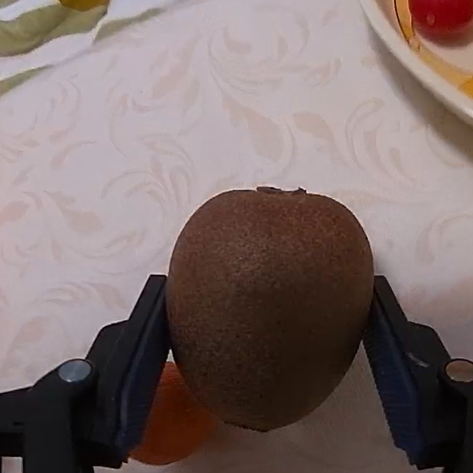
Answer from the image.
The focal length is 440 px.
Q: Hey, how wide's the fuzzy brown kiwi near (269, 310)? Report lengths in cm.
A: 4.8 cm
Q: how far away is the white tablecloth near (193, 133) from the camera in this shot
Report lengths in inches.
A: 7.4 in
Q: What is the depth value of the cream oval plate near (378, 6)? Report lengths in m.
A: 0.157 m
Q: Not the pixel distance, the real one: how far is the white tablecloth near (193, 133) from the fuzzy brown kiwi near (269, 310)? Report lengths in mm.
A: 114 mm
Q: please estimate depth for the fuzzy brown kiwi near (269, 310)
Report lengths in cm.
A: 8.8 cm
